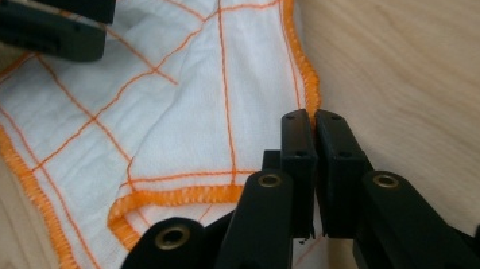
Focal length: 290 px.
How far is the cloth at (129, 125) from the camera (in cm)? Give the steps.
Actual size ~ 16.0 cm
Edge pixels: (23, 188), (294, 29)
Apparent size = sqrt((294 - 23)**2 + (188 - 29)**2) = 314 px
Distance = focal length * actual size / apparent size = 290 * 16.0 / 314 = 14.8 cm
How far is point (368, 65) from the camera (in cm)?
15.2
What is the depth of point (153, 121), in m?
0.154
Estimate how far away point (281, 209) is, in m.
0.061
